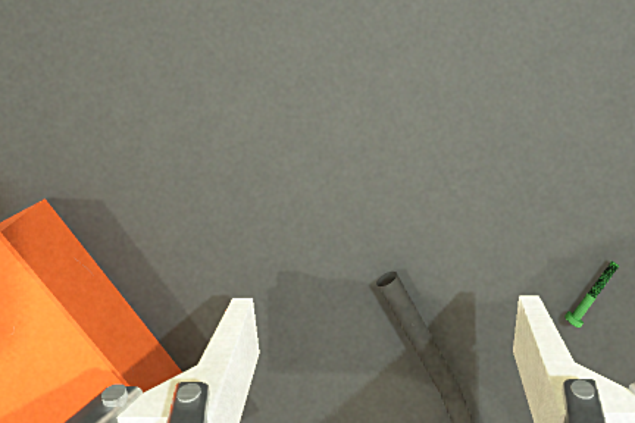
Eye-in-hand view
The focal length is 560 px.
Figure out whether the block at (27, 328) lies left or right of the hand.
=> left
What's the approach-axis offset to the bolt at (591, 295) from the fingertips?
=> 2.2 centimetres
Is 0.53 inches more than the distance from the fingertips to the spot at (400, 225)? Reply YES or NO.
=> NO
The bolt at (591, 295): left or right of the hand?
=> right
